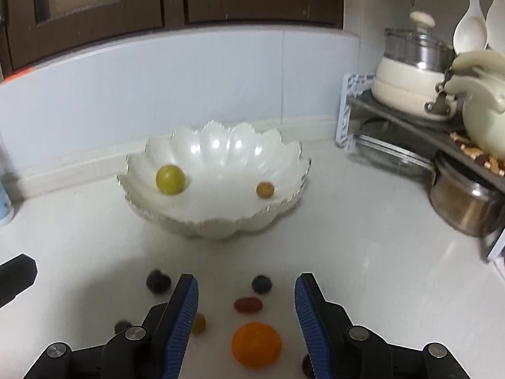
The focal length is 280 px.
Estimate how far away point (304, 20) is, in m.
0.502
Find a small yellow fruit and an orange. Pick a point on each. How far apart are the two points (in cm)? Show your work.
Small yellow fruit: pixel (171, 178), depth ≈ 41.9 cm
Orange: pixel (256, 342), depth ≈ 22.0 cm
Difference across the image ≈ 20.4 cm
Depth difference = 41.9 − 22.0 = 19.9 cm
Total distance = √(difference across the image² + depth difference²) = √(20.4² + 19.9²) = 28.5 cm
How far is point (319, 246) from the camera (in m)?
0.356
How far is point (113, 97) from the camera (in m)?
0.435
